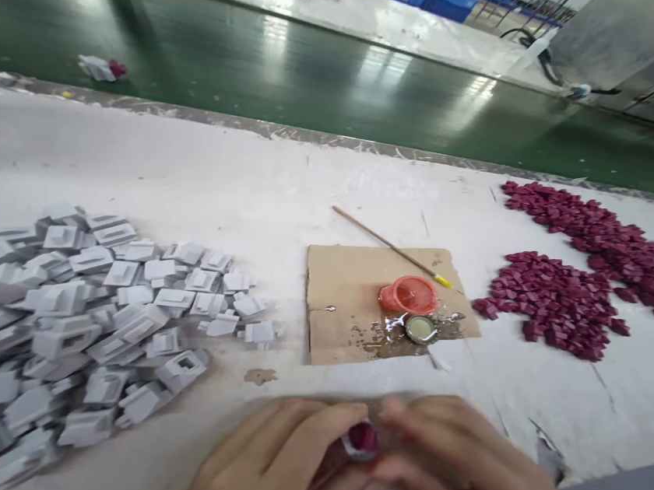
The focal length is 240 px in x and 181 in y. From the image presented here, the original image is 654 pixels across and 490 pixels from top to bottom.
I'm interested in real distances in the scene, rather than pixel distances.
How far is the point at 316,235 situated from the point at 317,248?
0.02 metres

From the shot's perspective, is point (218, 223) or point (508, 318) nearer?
point (218, 223)

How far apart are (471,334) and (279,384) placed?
167 millimetres

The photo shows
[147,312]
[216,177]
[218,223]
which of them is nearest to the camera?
[147,312]

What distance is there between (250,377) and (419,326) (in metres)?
0.14

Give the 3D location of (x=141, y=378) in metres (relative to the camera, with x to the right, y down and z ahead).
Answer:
(-0.111, 0.106, 0.143)

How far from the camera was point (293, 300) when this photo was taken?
19.3 cm

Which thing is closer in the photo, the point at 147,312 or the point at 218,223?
the point at 147,312

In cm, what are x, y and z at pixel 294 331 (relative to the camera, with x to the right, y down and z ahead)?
(-2.4, 8.7, 18.1)

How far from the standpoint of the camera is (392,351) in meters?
0.19

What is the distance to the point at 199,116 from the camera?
26.0 cm

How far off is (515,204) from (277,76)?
3860mm

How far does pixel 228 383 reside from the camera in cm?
15.5

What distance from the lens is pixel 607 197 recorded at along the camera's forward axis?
0.40 m

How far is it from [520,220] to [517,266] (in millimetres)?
108

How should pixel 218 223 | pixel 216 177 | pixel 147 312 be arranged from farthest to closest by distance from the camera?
1. pixel 216 177
2. pixel 218 223
3. pixel 147 312

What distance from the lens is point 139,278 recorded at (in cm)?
16.3

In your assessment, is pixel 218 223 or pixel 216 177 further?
pixel 216 177

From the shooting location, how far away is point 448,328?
208mm

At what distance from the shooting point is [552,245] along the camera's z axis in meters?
0.32

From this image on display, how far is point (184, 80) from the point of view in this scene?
29.8cm

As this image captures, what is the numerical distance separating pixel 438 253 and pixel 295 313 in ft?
0.53

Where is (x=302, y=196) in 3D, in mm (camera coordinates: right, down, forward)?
(-25, -66, 246)
